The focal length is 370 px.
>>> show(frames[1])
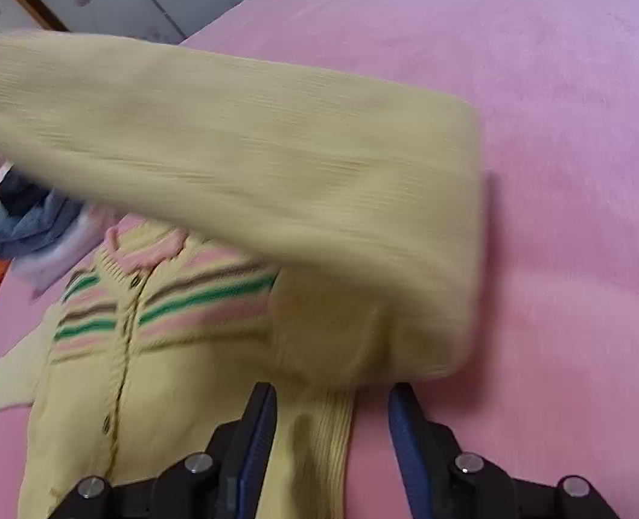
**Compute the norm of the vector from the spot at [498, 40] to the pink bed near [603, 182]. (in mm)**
166 mm.

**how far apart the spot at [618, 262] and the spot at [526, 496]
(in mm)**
102 mm.

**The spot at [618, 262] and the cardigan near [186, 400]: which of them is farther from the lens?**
The cardigan near [186, 400].

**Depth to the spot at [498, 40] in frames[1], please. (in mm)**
225 mm.

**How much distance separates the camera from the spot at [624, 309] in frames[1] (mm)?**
100 mm.

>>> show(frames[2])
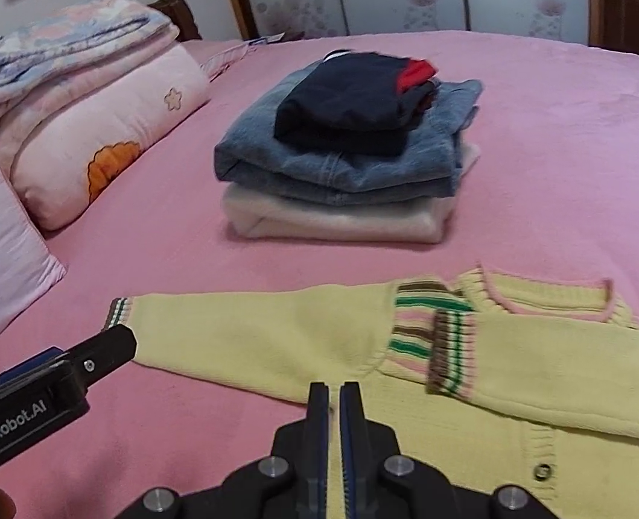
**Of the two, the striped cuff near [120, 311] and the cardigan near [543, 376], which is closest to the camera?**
The cardigan.

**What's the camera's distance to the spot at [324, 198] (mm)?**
394 mm.

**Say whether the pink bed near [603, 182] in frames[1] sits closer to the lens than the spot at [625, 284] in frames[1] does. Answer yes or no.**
No.

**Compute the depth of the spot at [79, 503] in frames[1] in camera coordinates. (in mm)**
53 mm.

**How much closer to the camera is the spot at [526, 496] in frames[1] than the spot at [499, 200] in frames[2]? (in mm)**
352 mm.

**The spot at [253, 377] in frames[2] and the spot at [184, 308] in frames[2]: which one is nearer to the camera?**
The spot at [253, 377] in frames[2].

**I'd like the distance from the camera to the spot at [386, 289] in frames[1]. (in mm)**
91 mm.

